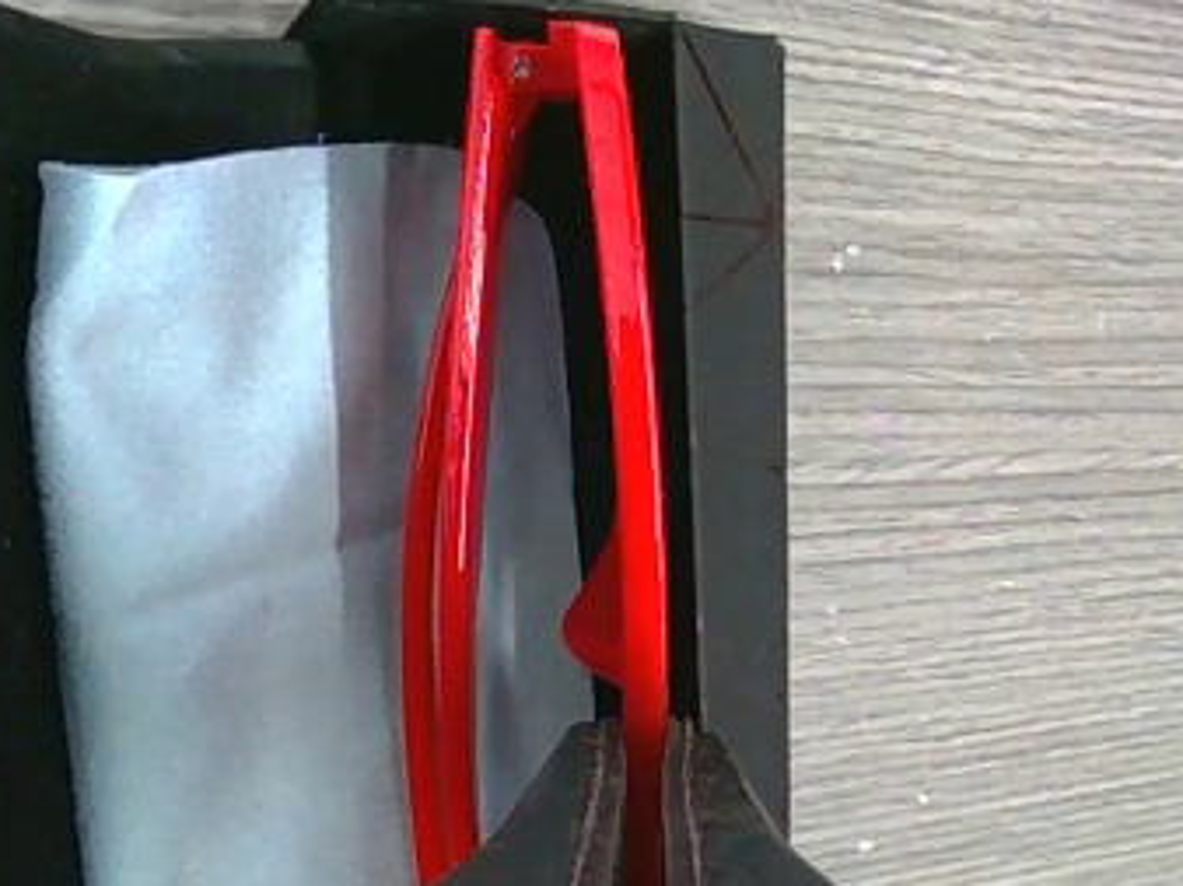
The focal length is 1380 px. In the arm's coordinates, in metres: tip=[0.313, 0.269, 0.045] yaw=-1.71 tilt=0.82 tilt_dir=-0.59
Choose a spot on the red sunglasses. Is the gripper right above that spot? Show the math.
Red sunglasses: at (638, 443)
Going straight down, the gripper lands at: (539, 700)
Error right in the picture ~ -0.008 m, after correcting for the viewing angle (in raw pixels, the point is right of the landing spot)
Error up in the picture ~ 0.035 m
Picture right, in the arm's axes = (cos(yaw), sin(yaw)) = (cos(-1.71), sin(-1.71)) = (-0.139, -0.990)
Picture up, in the arm's axes = (-sin(yaw), cos(yaw)) = (0.990, -0.139)
Move = error right * picture right + error up * picture up = -0.008 * (-0.139, -0.990) + 0.035 * (0.990, -0.139) = (0.036, 0.003) m
Goal = tip + move = (0.313, 0.269) + (0.036, 0.003) = (0.349, 0.272) m
Length of the move = sqrt(0.036**2 + 0.003**2) = 0.036 m
Lined up (within 0.02 m)? 0.036 >= 0.02, so no
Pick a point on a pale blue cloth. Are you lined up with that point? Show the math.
Pale blue cloth: at (211, 548)
Going straight down, the gripper lands at: (539, 700)
Error right in the picture ~ -0.042 m
Error up in the picture ~ 0.024 m
Picture right, in the arm's axes = (cos(yaw), sin(yaw)) = (cos(-1.71), sin(-1.71)) = (-0.139, -0.990)
Picture up, in the arm's axes = (-sin(yaw), cos(yaw)) = (0.990, -0.139)
Move = error right * picture right + error up * picture up = -0.042 * (-0.139, -0.990) + 0.024 * (0.990, -0.139) = (0.030, 0.038) m
Goal = tip + move = (0.313, 0.269) + (0.030, 0.038) = (0.343, 0.307) m
Length of the move = sqrt(0.030**2 + 0.038**2) = 0.048 m
Lined up (within 0.02 m)? 0.048 >= 0.02, so no
